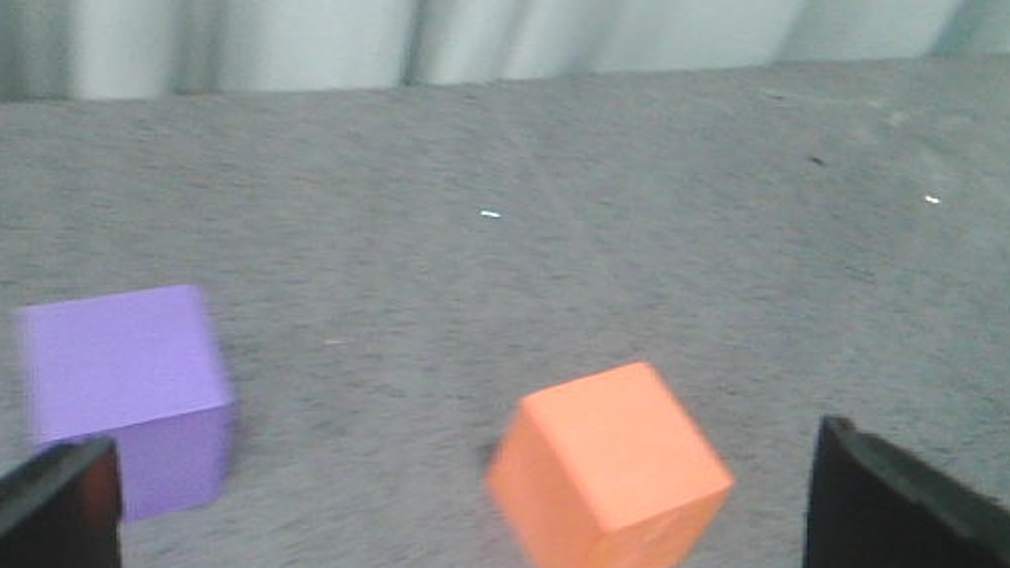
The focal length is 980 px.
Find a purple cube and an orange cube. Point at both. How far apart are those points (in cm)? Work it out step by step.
Purple cube: at (129, 392), depth ≈ 33.7 cm
Orange cube: at (605, 478), depth ≈ 35.3 cm
Gap across the image ≈ 16.8 cm
Depth gap = 35.3 - 33.7 = 1.6 cm
Straight-line distance = √(gap across the image² + depth gap²) = √(16.8² + 1.6²) = 16.9 cm
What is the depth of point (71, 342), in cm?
34.8
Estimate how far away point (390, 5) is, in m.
0.578
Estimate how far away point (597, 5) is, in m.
0.645
